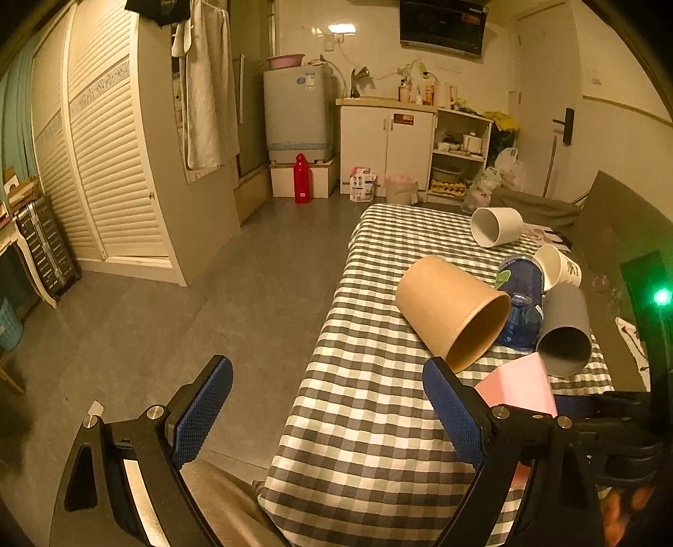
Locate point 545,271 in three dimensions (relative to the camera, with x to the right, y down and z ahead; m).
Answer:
(0.349, -0.026, 0.302)

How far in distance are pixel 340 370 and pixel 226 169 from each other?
4.734ft

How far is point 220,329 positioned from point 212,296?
0.705 feet

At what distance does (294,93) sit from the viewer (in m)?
1.457

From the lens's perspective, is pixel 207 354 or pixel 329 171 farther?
pixel 329 171

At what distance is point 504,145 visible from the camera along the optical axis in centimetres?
150.4

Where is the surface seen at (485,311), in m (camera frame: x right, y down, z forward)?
(0.159, 0.023, 0.224)

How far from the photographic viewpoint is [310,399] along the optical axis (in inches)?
7.97

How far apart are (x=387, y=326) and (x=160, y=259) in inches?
50.04

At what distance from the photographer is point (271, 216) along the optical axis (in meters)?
1.718

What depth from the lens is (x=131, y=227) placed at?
1035mm

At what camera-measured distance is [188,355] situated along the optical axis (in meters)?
0.830

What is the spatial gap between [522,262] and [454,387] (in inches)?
10.01

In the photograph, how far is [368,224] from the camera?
452 millimetres

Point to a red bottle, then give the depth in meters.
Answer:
[302, 179], 1.787 meters

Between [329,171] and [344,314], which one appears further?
[329,171]

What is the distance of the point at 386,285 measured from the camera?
31.9 cm

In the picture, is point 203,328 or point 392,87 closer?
point 203,328
